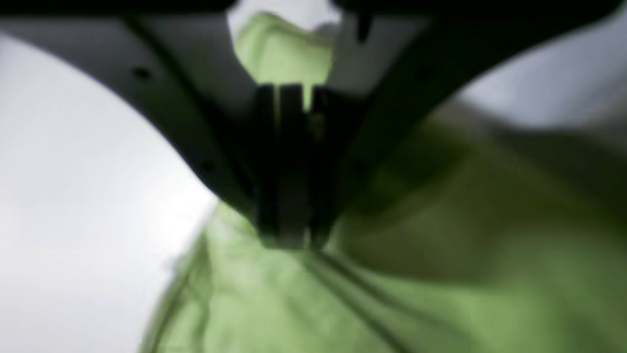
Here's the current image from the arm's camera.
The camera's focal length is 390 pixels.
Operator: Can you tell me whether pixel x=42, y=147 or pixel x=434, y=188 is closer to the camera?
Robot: pixel x=434, y=188
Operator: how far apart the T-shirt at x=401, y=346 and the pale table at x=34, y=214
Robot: about 31.8 cm
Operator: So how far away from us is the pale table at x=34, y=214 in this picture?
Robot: about 30.5 cm
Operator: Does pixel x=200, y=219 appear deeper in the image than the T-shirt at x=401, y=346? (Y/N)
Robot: Y
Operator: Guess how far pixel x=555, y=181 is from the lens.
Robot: about 9.9 cm
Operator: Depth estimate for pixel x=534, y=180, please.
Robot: about 10.2 cm
